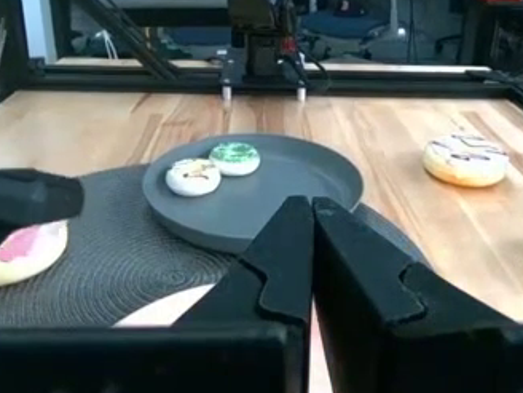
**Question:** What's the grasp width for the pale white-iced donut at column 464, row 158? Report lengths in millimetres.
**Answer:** approx. 80 mm

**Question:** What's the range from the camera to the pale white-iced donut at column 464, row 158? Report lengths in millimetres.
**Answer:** approx. 509 mm

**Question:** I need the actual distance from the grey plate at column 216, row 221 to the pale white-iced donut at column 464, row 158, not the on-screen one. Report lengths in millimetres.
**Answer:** approx. 255 mm

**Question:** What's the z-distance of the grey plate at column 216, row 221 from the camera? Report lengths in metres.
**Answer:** approx. 0.426 m

